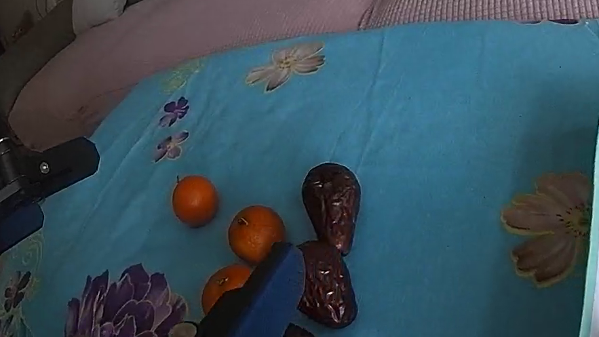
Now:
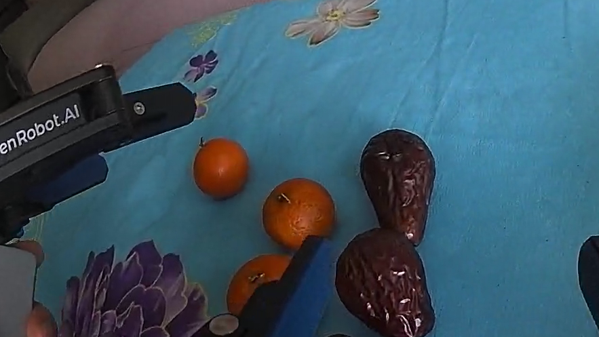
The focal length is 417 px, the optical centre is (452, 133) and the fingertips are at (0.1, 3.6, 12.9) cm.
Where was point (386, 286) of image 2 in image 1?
[316, 283]
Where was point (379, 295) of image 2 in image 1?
[311, 289]
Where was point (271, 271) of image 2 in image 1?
[234, 279]
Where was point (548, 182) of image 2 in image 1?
[454, 199]
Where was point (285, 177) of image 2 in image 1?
[245, 205]
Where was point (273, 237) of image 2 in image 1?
[236, 253]
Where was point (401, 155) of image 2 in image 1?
[331, 183]
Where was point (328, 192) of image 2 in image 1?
[278, 215]
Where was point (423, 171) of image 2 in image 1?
[349, 195]
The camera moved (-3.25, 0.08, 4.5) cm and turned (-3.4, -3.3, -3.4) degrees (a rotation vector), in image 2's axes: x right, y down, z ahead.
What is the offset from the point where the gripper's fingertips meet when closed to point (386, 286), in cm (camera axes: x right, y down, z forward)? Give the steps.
Same point in image 1: (316, 283)
Lens distortion: too large to triangulate
Estimated depth ≈ 13.8 cm
Right of the camera ≈ -2.3 cm
Down from the camera ≈ 5.4 cm
From the fingertips = (right, down, depth) - fingertips = (-2.3, 5.4, 13.8) - (0.1, 3.6, 12.9) = (-2.4, 1.8, 0.9) cm
Is that point where the fingertips would close? no
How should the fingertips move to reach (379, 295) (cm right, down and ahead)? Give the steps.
Same point in image 1: (311, 289)
Lens distortion: too large to triangulate
Estimated depth ≈ 13.7 cm
Right of the camera ≈ -2.6 cm
Down from the camera ≈ 5.7 cm
From the fingertips = (right, down, depth) - fingertips = (-2.6, 5.7, 13.7) - (0.1, 3.6, 12.9) = (-2.7, 2.1, 0.8) cm
Is that point where the fingertips would close? no
